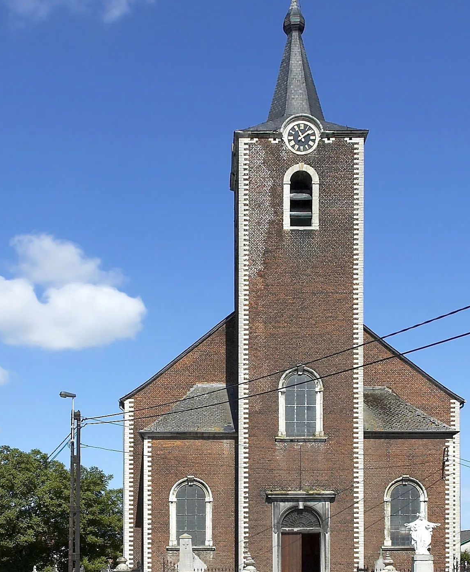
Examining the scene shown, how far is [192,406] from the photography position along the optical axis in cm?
4094

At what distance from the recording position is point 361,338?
130ft

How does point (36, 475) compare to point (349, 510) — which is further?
point (36, 475)

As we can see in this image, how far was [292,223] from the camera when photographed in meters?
40.6

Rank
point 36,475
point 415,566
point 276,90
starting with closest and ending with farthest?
point 415,566 < point 276,90 < point 36,475

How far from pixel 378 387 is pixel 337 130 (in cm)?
1041

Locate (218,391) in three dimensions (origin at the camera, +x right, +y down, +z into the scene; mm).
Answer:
(-675, 4204, 41314)

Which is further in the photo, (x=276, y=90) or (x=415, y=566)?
(x=276, y=90)

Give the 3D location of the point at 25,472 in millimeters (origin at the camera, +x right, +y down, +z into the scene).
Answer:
(-12083, 10766, 59397)

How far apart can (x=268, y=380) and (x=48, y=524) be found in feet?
84.0

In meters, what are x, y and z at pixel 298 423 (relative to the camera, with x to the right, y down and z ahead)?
(2.41, 5.19, 39.10)

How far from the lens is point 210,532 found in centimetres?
3895

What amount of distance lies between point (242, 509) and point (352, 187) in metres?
13.1

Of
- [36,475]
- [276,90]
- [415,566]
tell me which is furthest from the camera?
[36,475]

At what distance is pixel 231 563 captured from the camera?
38.4 meters

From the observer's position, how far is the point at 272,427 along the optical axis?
38913 millimetres

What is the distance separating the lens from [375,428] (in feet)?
131

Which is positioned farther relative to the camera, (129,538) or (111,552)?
(111,552)

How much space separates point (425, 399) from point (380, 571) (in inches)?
349

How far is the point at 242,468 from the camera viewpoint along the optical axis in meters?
38.4

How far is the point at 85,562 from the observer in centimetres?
6139

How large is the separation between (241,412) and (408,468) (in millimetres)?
6820

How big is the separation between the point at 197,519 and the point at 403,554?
25.7ft
